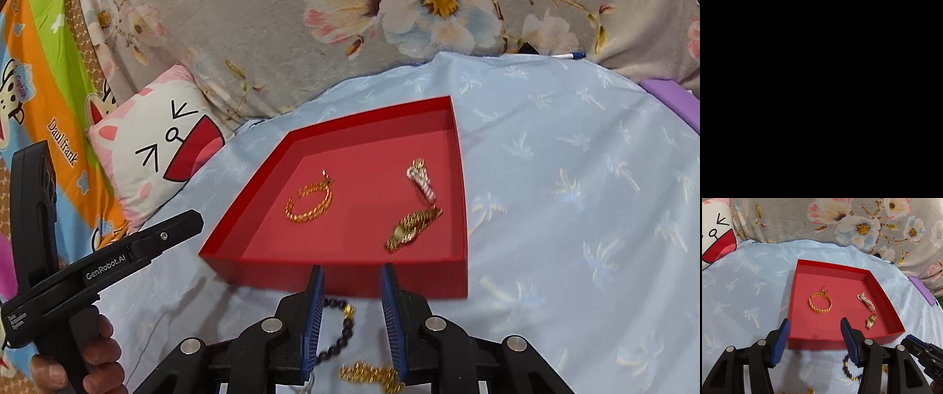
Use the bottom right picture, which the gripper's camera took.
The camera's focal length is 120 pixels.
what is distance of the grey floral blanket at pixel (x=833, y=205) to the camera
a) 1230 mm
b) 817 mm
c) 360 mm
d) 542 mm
c) 360 mm
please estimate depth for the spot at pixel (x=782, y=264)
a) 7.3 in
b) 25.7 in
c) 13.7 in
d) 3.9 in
c) 13.7 in
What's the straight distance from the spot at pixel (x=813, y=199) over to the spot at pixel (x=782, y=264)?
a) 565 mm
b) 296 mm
b) 296 mm
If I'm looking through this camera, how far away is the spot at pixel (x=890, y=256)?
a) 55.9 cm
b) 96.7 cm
a) 55.9 cm
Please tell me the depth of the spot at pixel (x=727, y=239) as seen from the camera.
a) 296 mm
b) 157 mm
a) 296 mm
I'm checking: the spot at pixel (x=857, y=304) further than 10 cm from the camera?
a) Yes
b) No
a) Yes
